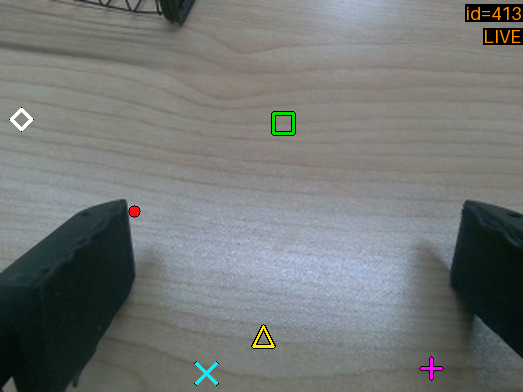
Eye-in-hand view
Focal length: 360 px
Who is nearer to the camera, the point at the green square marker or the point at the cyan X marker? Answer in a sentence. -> I'd say the point at the cyan X marker.
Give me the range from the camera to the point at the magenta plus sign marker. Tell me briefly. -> Maybe 93 mm.
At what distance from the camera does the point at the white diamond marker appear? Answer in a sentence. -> Its depth is about 127 mm.
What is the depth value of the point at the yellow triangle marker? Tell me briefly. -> Roughly 96 mm from the viewpoint.
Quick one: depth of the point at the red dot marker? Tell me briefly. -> 112 mm.
